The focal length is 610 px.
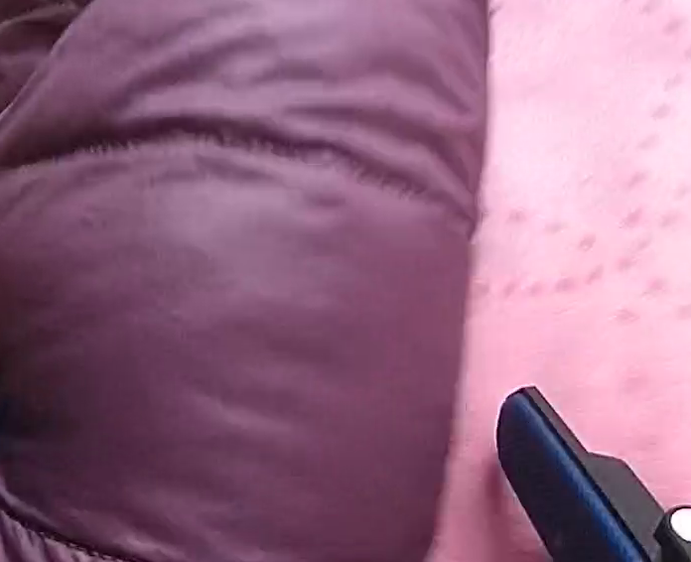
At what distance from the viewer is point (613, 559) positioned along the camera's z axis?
0.254 ft

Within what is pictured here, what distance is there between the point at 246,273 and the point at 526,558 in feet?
0.27

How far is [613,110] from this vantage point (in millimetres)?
126

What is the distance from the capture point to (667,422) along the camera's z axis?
0.340ft

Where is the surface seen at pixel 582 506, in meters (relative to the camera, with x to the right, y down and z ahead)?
(0.039, 0.036, 0.087)

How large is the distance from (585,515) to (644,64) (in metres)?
0.10

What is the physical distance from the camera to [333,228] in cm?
10.5

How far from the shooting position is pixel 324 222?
0.10 m

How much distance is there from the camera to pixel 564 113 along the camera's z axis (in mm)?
133

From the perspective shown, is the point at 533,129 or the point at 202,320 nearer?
the point at 202,320

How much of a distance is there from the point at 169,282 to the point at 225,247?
11 mm

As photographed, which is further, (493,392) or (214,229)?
(493,392)

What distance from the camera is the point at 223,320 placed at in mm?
96

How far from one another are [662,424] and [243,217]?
87 mm

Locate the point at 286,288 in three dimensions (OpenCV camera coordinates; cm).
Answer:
(-1.0, 0.1, 10.0)

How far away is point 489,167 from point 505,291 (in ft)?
0.10

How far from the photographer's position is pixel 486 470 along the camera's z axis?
0.12m

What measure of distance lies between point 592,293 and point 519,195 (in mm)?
29

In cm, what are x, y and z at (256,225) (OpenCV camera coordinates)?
(-1.5, -0.9, 10.0)

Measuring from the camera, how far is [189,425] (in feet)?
0.31

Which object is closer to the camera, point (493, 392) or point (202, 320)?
point (202, 320)
